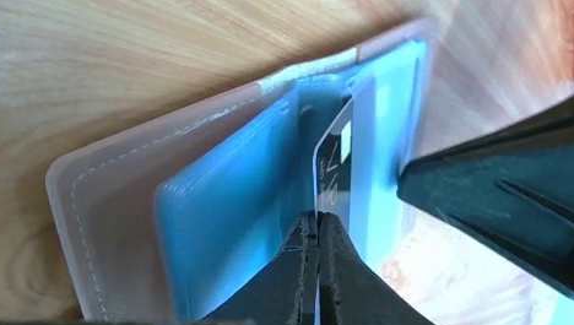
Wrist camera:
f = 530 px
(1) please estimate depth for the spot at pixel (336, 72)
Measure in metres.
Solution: 0.169 metres
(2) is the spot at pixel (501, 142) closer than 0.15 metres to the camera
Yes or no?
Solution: no
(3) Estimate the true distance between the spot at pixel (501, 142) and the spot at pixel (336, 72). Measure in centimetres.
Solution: 7.5 centimetres
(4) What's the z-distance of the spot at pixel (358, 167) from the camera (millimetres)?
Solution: 180 millimetres
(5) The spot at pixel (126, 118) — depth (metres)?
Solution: 0.122 metres
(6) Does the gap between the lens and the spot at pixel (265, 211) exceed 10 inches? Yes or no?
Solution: no
